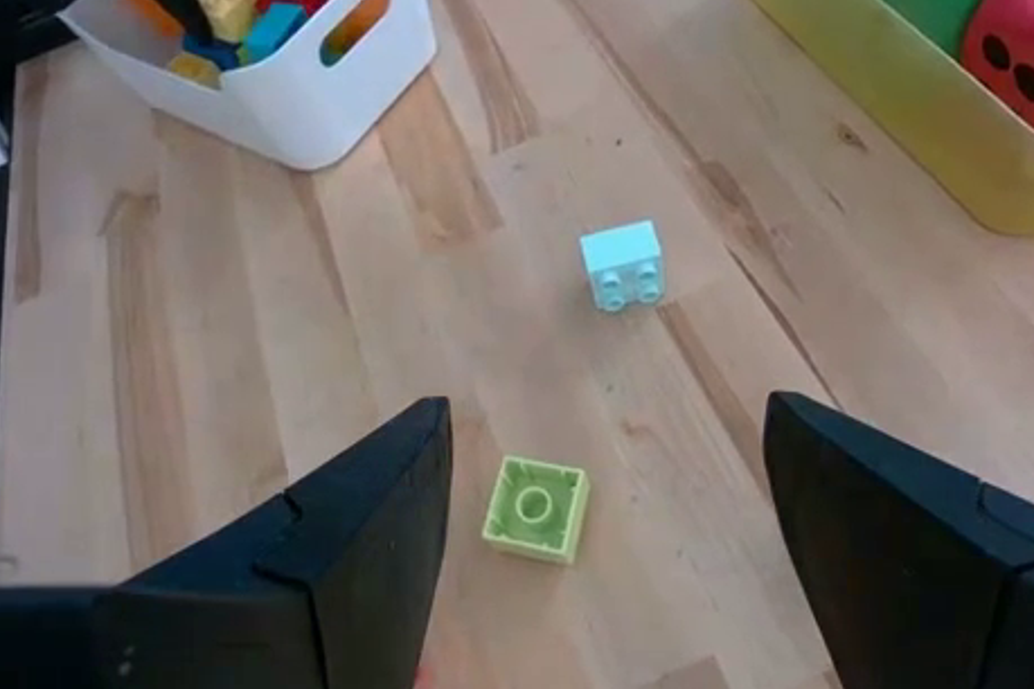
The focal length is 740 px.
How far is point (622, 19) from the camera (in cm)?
43.7
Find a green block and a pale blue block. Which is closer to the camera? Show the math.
Green block: at (541, 491), depth ≈ 27.3 cm
Pale blue block: at (620, 248), depth ≈ 31.2 cm
Comparison: 27.3 < 31.2
Answer: green block
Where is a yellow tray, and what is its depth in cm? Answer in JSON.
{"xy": [1026, 179], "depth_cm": 28.0}
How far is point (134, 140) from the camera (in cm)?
46.3
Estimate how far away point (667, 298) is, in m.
0.331
